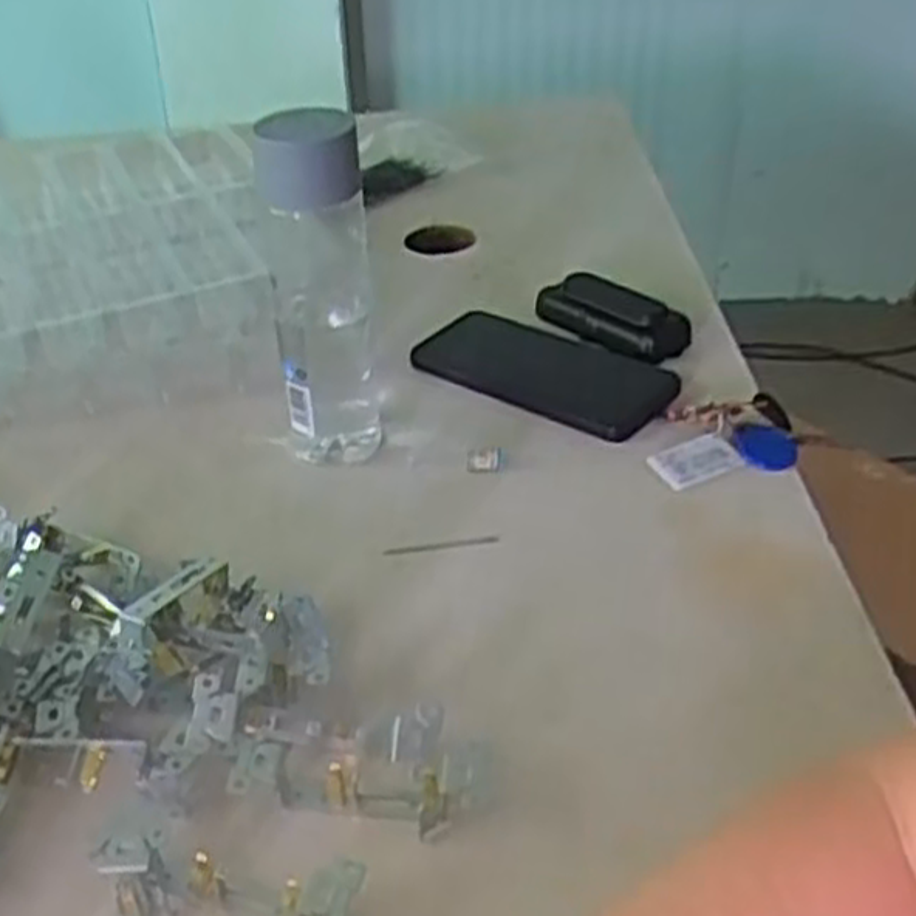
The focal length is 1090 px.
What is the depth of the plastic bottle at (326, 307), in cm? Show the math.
Edge pixels: (300, 107), (338, 461)
Real size ≈ 20.1 cm
Size in pixels = √((338 - 300)² + (461 - 107)²) = 356 px
Depth = focal length × real size / size in pixels = 1090 × 20.1 / 356 = 61.5 cm
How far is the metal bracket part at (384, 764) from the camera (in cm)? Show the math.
Edge pixels: (285, 744), (490, 794)
Real size ≈ 8.8 cm
Size in pixels = √((490 - 285)² + (794 - 744)²) = 211 px
Depth = focal length × real size / size in pixels = 1090 × 8.8 / 211 = 45.5 cm
